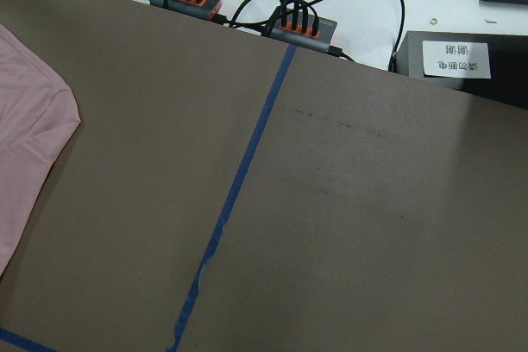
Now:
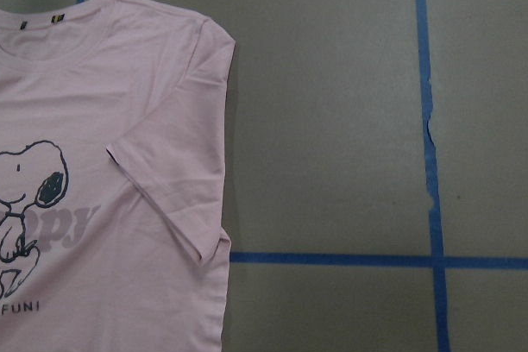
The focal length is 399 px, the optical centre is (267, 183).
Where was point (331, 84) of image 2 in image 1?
[142, 197]
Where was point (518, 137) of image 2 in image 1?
[268, 309]
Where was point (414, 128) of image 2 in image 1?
[190, 267]
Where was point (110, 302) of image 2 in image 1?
out of view
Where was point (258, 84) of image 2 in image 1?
[82, 171]
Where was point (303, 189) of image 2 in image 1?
[74, 289]
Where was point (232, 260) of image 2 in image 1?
out of view
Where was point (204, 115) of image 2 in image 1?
[22, 183]
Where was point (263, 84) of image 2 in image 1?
[86, 174]
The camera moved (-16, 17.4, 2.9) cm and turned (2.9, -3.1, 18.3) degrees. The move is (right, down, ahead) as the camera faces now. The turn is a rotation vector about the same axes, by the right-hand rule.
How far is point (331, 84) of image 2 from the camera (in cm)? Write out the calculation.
Same point in image 1: (142, 197)
Lens distortion: small
Corrected for the turn = (142, 197) rotated by (-2.9, 3.1, -18.3) degrees = (178, 251)
Disparity in y = 251 − 84 = 167 px
Pixels from centre = 251 − 183 = 68 px
Depth = (focal length × move down − pixels from centre × move ahead) / disparity = (399 × 17.4 − 68 × 2.9) / 167 = (6942.6 − 197.2) / 167 = 6745.4 / 167 = 40.4 cm
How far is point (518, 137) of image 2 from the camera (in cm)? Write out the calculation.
Same point in image 1: (268, 309)
Lens distortion: small
Corrected for the turn = (268, 309) rotated by (-2.9, 3.1, -18.3) degrees = (333, 322)
Disparity in x = 333 − 518 = -185 px
Pixels from centre = 333 − 267 = 66 px
Depth = (focal length × move right − pixels from centre × move ahead) / disparity = (399 × (-16) − 66 × 2.9) / (-185) = (-6384 − 191.4) / (-185) = -6575.4 / (-185) = 35.5 cm
